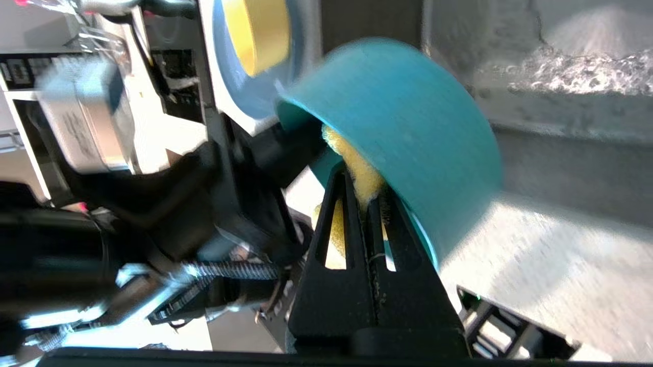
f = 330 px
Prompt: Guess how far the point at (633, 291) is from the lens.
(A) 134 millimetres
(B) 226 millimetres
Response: (B)

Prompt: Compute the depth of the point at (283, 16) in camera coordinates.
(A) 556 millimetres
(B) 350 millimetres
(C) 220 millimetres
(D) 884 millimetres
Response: (B)

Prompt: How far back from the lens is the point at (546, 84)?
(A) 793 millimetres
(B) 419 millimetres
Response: (B)

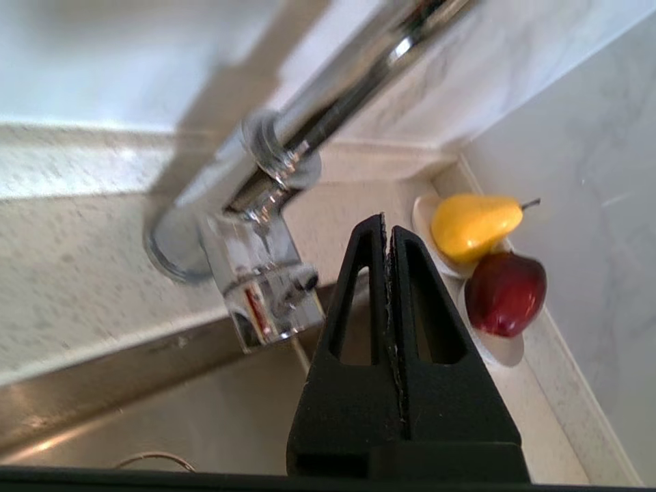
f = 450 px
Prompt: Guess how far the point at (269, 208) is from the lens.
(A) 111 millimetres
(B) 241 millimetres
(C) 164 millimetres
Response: (B)

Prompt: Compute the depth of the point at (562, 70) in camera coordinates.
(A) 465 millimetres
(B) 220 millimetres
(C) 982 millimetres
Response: (A)

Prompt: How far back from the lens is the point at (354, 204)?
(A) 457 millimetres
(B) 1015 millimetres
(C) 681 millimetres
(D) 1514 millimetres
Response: (A)

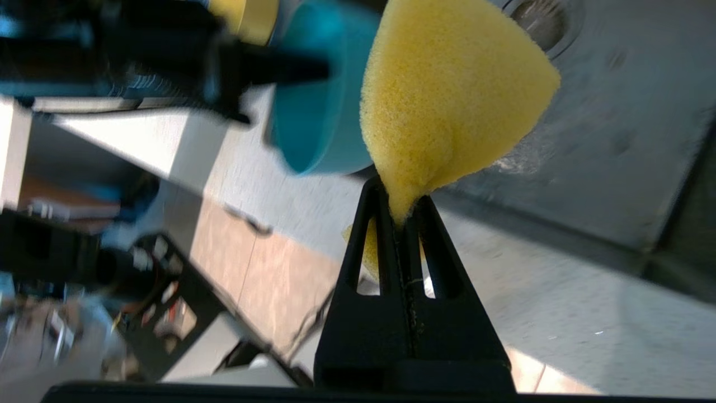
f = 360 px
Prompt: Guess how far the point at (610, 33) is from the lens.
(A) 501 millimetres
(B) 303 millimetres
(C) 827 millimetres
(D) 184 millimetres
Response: (A)

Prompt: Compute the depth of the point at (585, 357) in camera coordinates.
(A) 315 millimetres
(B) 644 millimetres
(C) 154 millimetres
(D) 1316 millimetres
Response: (A)

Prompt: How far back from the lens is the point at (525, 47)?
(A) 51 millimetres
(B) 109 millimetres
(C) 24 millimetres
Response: (B)

